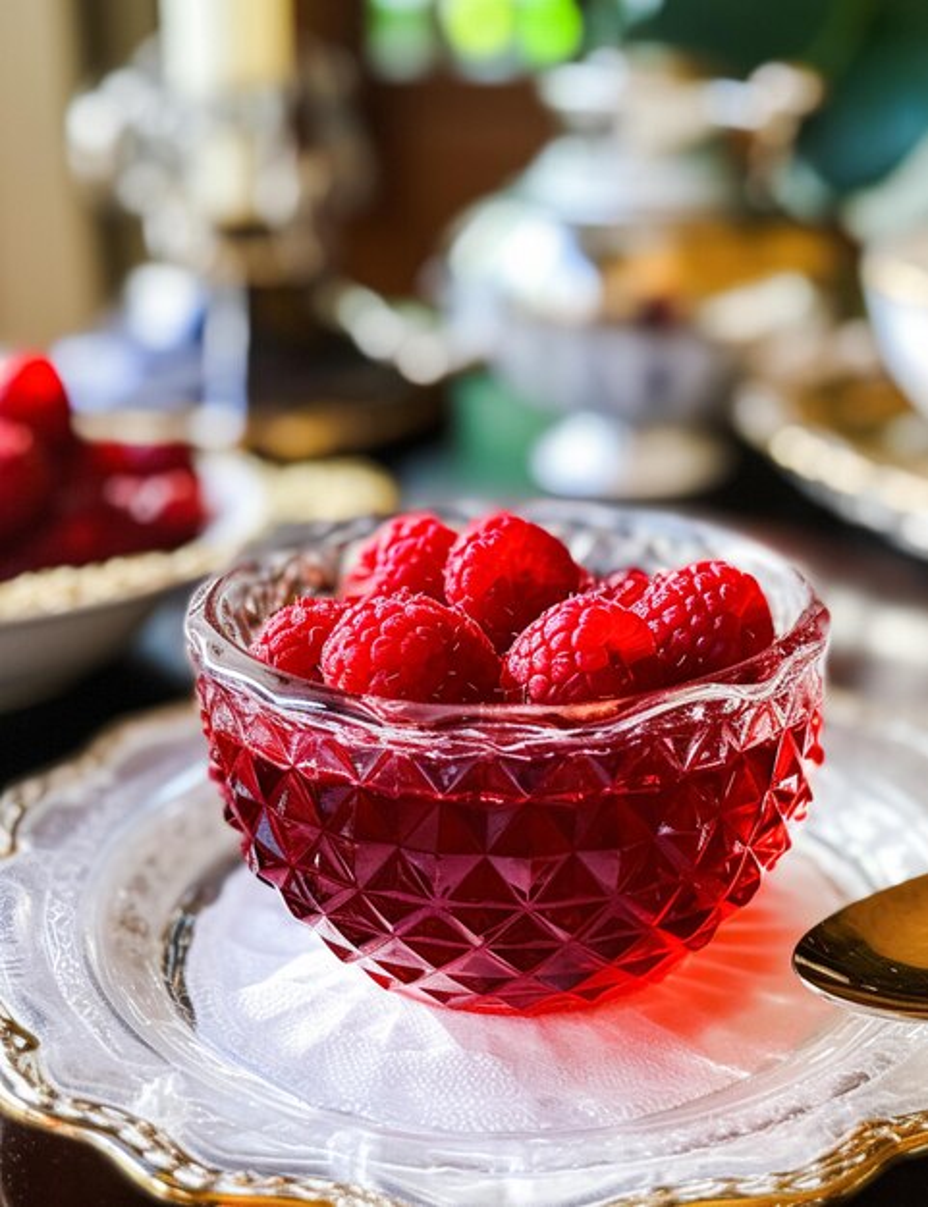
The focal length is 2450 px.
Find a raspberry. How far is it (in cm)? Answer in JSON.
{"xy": [409, 652], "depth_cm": 32.6}
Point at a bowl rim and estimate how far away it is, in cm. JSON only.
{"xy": [498, 714], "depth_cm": 31.5}
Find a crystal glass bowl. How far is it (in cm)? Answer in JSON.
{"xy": [512, 787], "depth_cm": 31.8}
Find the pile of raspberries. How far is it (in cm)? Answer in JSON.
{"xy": [510, 619], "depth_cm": 35.2}
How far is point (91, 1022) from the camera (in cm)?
33.0
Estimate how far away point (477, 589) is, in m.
0.352
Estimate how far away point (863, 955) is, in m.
0.339
